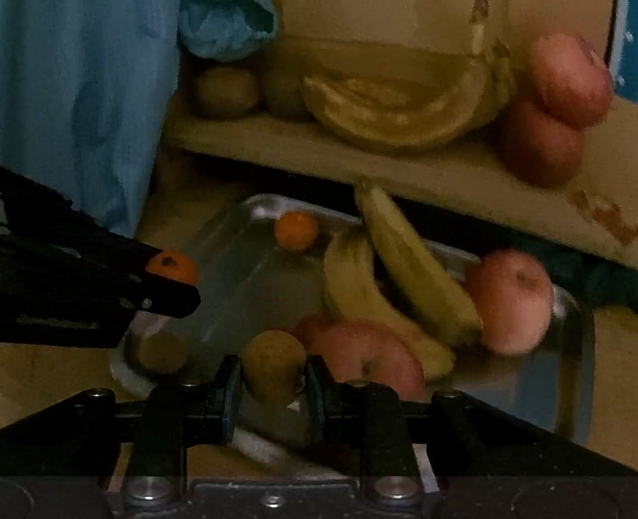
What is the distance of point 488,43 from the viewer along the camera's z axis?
25.9 centimetres

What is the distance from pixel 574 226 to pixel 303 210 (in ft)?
0.688

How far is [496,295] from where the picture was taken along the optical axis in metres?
0.233

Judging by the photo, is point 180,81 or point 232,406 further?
point 180,81

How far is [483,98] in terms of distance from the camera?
263 mm

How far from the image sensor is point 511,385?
0.237m

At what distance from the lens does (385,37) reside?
1.081 ft

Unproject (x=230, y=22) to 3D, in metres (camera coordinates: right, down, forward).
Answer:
(-0.069, -0.199, 0.307)

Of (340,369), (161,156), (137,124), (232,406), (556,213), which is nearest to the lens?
(232,406)

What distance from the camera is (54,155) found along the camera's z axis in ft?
0.875

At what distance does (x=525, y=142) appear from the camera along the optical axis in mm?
261

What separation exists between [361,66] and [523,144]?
6.00 inches

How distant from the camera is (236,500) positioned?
0.171 feet

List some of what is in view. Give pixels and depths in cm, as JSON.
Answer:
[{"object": "wooden shelf", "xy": [448, 169], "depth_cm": 29.2}, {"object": "brown fuzzy kiwi", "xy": [272, 366], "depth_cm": 13.4}]

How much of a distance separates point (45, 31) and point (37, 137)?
0.082 m

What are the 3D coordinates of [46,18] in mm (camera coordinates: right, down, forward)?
(-191, -178, 219)

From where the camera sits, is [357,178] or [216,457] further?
[357,178]

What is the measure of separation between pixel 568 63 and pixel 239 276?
27.4 cm
